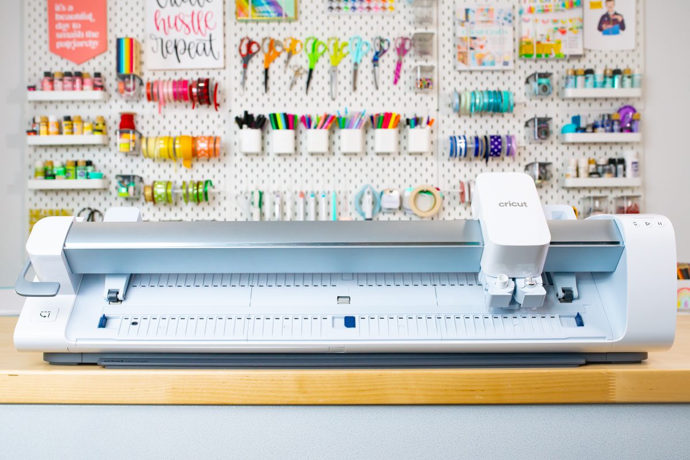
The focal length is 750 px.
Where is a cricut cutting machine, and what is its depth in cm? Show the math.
Location: (352, 289)
Edge pixels: (19, 293), (671, 283)
Size in the image = sqrt((671 - 19)^2 + (293 - 283)^2) = 652 px
Actual size: about 103.6 cm
Depth = focal length * actual size / size in the image = 750 * 103.6 / 652 = 119.2 cm
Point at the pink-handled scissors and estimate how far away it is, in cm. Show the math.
Location: (401, 54)
Edge pixels: (394, 84), (405, 37)
Size in the image = sqrt((405 - 394)^2 + (84 - 37)^2) = 48 px
Actual size: about 14.2 cm
Depth = focal length * actual size / size in the image = 750 * 14.2 / 48 = 221.9 cm
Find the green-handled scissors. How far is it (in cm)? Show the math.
Location: (334, 61)
Edge pixels: (332, 99), (338, 38)
Size in the image = sqrt((338 - 332)^2 + (99 - 38)^2) = 61 px
Actual size: about 18.0 cm
Depth = focal length * actual size / size in the image = 750 * 18.0 / 61 = 221.3 cm
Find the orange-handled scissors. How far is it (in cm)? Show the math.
Location: (269, 55)
Edge pixels: (264, 91), (272, 38)
Size in the image = sqrt((272 - 264)^2 + (91 - 38)^2) = 54 px
Actual size: about 15.5 cm
Depth = focal length * actual size / size in the image = 750 * 15.5 / 54 = 215.3 cm
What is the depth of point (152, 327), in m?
1.195
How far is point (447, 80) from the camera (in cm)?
220.6
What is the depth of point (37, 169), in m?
2.171
